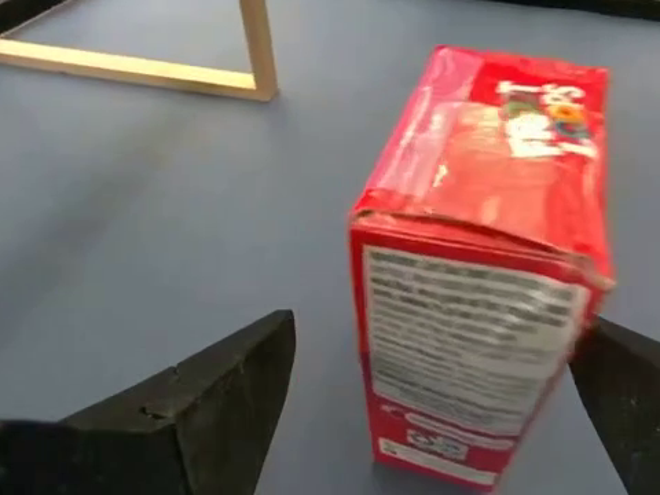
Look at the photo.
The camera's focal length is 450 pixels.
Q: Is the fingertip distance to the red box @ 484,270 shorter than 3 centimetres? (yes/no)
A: no
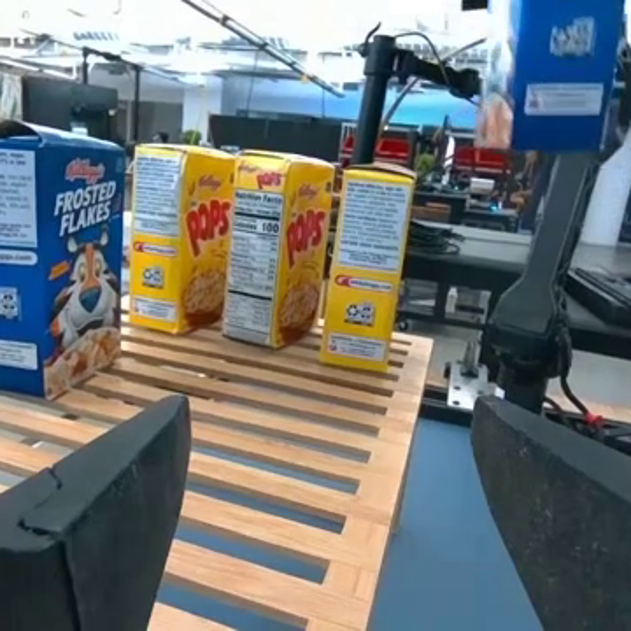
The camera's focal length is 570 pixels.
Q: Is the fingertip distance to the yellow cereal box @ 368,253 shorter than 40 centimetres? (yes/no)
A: yes
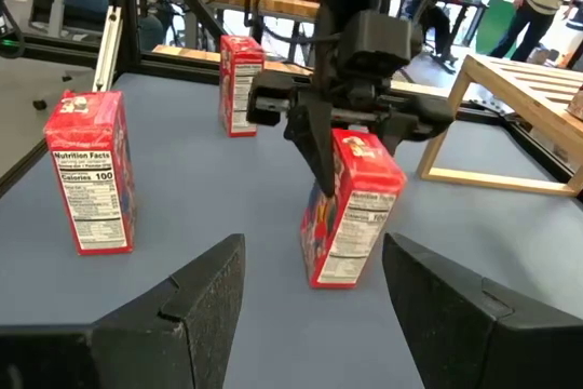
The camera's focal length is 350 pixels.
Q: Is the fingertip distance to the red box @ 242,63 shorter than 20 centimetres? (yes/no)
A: no
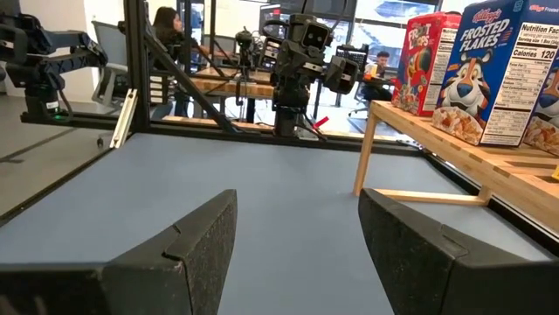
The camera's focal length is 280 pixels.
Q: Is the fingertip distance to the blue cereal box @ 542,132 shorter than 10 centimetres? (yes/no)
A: no
